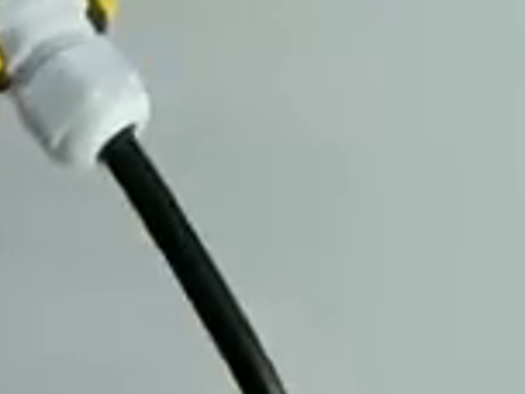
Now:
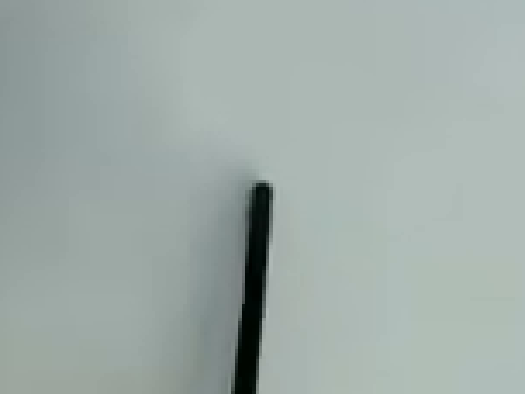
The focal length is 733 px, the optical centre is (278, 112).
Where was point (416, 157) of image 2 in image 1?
[236, 17]
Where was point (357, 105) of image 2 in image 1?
[199, 3]
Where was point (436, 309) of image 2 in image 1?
[264, 71]
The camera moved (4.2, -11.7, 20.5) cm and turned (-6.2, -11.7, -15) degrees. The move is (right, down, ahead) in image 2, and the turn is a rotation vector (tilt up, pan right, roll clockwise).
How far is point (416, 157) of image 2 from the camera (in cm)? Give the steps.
Match in image 1: (236, 17)
Lens distortion: small
With the camera's turn undone = (236, 17) rotated by (6.2, 11.7, 15) degrees = (423, -54)
Disparity in y = -54 - 157 = -211 px
Pixels from centre = -54 - 112 = -166 px
Depth = (focal length * move down - pixels from centre * move ahead) / disparity = (733 * (-11.7) - (-166) * 20.5) / (-211) = (-8576.1 - (-3403)) / (-211) = -5173.1 / (-211) = 24.5 cm
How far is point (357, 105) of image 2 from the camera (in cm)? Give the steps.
Match in image 1: (199, 3)
Lens distortion: small
With the camera's turn undone = (199, 3) rotated by (6.2, 11.7, 15) degrees = (390, -77)
Disparity in y = -77 - 105 = -182 px
Pixels from centre = -77 - 112 = -189 px
Depth = (focal length * move down - pixels from centre * move ahead) / disparity = (733 * (-11.7) - (-189) * 20.5) / (-182) = (-8576.1 - (-3874.5)) / (-182) = -4701.6 / (-182) = 25.8 cm
